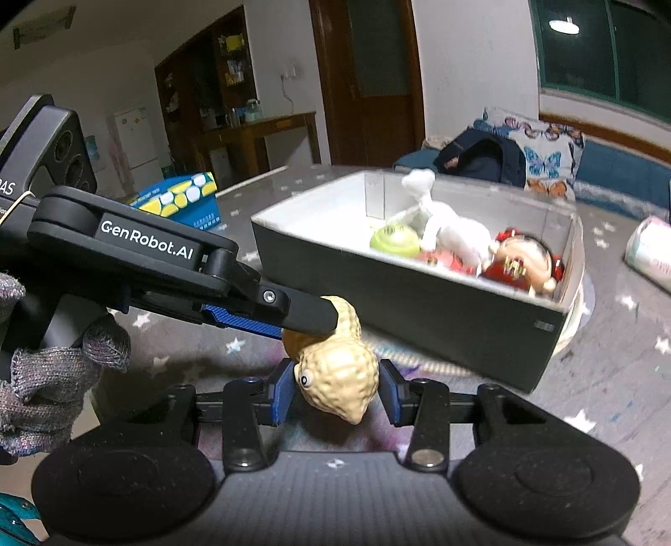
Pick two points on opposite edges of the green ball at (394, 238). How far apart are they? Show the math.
True size ≈ 4.3 cm
Edges: (373, 234), (419, 244)
Apparent size = sqrt((419 - 373)^2 + (244 - 234)^2) = 47 px
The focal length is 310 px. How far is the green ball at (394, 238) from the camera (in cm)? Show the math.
Distance from the camera = focal length * true size / apparent size = 310 * 4.3 / 47 = 28.4 cm
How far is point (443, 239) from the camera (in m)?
0.279
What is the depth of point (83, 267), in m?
0.096
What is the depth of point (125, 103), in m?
3.013
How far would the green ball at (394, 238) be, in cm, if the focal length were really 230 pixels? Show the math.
Distance from the camera = focal length * true size / apparent size = 230 * 4.3 / 47 = 21.0 cm
